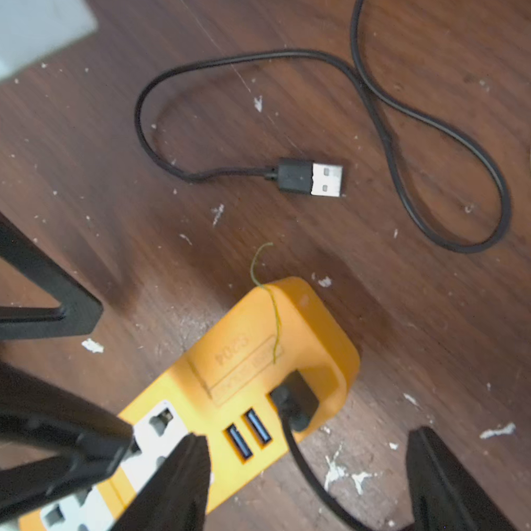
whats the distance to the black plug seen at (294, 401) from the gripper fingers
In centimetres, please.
2.1 cm
